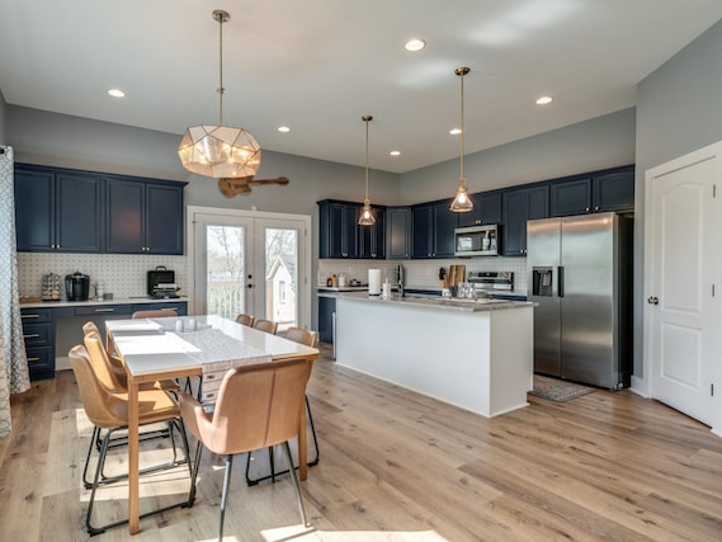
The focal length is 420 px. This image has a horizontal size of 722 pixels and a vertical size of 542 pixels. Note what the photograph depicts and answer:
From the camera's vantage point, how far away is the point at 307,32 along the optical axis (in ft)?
10.9

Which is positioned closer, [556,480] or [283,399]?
[283,399]

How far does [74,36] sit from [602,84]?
488cm

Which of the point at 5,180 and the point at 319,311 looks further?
the point at 319,311

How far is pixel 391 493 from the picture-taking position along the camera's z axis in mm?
2398

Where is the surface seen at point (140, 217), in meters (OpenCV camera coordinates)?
(-2.83, -0.68, 5.28)

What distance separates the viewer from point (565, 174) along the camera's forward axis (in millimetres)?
5699

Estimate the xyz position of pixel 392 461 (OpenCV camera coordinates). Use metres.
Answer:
(0.21, 1.25, 2.78)

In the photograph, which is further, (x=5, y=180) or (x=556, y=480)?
(x=5, y=180)

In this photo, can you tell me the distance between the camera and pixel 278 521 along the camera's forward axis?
6.93 feet

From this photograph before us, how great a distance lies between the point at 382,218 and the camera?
765cm

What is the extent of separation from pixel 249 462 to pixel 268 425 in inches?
28.2

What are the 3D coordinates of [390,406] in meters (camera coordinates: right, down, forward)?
(0.26, 1.23, 3.84)

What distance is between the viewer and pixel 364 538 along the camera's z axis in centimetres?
200

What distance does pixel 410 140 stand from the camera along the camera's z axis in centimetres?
614

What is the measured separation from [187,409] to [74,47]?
3335mm

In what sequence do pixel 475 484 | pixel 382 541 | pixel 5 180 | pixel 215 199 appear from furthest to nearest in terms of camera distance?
pixel 215 199 → pixel 5 180 → pixel 475 484 → pixel 382 541

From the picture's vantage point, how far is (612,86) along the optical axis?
4439 millimetres

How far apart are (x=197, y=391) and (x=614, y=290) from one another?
4395 mm

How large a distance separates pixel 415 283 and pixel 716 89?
5.14 m

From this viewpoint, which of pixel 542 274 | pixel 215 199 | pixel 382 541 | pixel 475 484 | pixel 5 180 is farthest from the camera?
pixel 215 199

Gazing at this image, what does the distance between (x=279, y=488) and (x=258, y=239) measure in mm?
4511

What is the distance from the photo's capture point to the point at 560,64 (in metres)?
3.90
